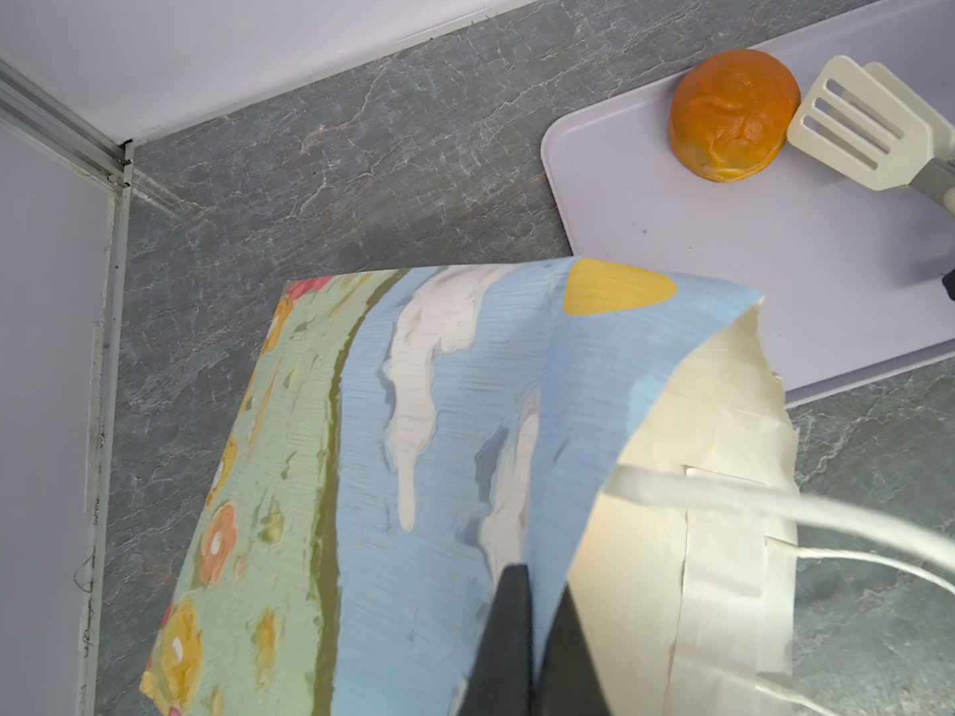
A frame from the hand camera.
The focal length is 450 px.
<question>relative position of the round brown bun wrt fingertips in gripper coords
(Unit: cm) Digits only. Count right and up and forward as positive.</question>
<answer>(15.7, 8.2, 29.7)</answer>
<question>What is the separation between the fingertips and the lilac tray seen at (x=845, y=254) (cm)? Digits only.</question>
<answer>34.5</answer>
